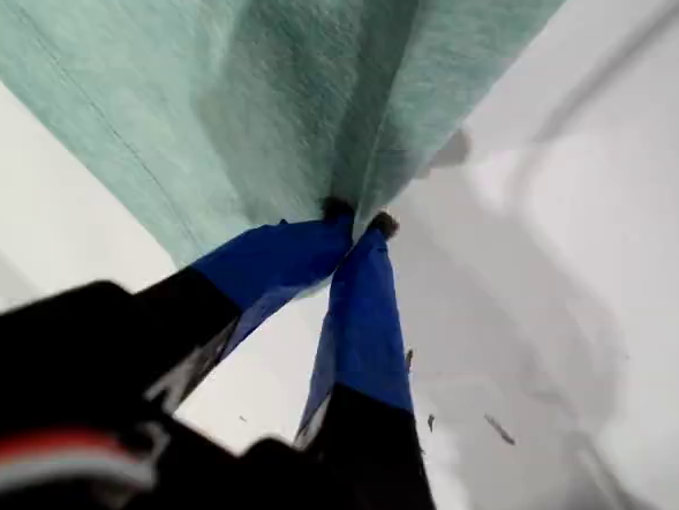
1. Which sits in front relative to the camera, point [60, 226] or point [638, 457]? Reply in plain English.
Going with point [638, 457].
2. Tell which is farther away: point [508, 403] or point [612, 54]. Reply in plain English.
It would be point [508, 403].
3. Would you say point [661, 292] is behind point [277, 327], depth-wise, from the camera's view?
Nope.
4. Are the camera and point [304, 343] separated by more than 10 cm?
Yep.
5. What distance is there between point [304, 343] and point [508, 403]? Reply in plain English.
The distance is about 8 cm.
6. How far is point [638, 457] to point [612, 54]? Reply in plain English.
roughly 14 cm
